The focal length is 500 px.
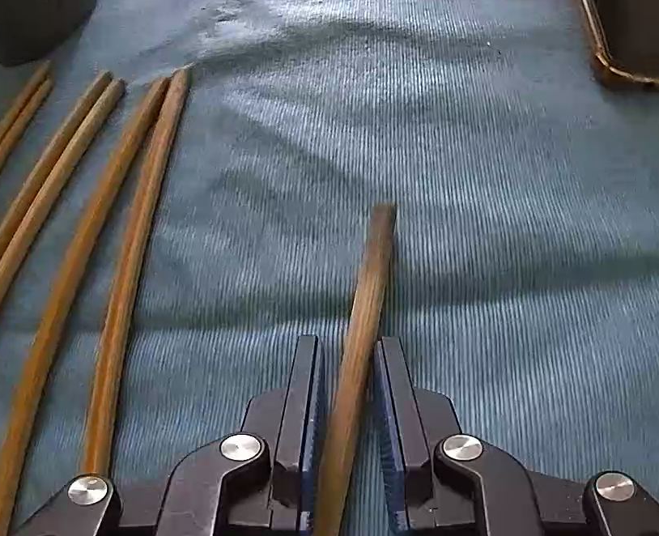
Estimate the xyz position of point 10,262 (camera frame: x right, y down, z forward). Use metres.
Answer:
(-0.119, 0.001, 0.158)

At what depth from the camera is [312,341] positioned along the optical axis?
0.123 meters

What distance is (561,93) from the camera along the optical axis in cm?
15.9

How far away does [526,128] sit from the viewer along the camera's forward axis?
15.5 centimetres

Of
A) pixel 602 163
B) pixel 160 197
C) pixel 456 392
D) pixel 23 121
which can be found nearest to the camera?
pixel 456 392

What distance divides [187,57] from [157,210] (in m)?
0.076

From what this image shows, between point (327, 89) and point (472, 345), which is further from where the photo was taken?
point (327, 89)

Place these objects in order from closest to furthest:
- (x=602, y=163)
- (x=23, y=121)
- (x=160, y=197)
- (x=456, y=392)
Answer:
1. (x=456, y=392)
2. (x=602, y=163)
3. (x=160, y=197)
4. (x=23, y=121)

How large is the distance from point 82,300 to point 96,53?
0.132m

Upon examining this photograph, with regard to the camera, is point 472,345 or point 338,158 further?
point 338,158

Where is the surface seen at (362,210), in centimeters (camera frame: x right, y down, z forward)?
(1.0, -1.7, 15.1)

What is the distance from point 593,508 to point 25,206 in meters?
0.204

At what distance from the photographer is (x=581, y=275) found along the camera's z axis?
131 mm

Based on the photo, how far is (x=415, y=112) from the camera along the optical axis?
164 millimetres

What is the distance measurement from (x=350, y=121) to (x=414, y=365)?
8.7 centimetres

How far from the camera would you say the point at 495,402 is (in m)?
0.121

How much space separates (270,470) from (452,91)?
5.52 inches

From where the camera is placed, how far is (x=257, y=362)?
0.448 ft

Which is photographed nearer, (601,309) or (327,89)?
(601,309)

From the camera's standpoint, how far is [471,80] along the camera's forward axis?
0.546 ft

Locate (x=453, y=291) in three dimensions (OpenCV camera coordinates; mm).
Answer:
(35, 7, 136)

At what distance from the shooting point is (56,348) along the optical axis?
14.5 cm
